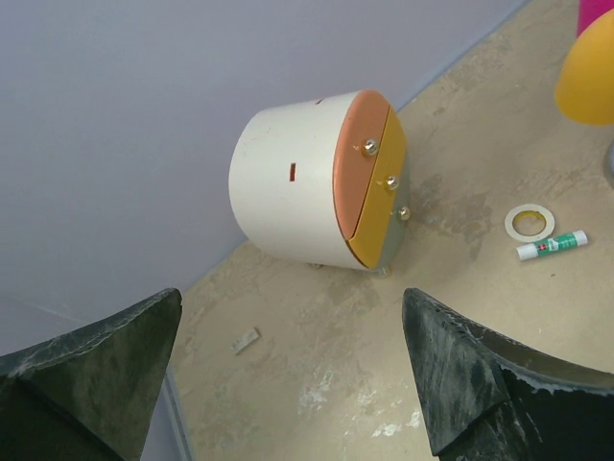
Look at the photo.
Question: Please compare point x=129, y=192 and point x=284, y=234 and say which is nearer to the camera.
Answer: That would be point x=284, y=234.

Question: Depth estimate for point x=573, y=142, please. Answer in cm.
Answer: The camera is 56.1 cm from point x=573, y=142.

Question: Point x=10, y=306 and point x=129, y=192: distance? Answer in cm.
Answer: Roughly 25.9 cm.

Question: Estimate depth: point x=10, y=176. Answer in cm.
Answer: I'd estimate 51.2 cm.

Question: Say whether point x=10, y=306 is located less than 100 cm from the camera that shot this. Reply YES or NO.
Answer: YES

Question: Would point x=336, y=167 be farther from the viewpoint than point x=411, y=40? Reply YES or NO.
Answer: NO

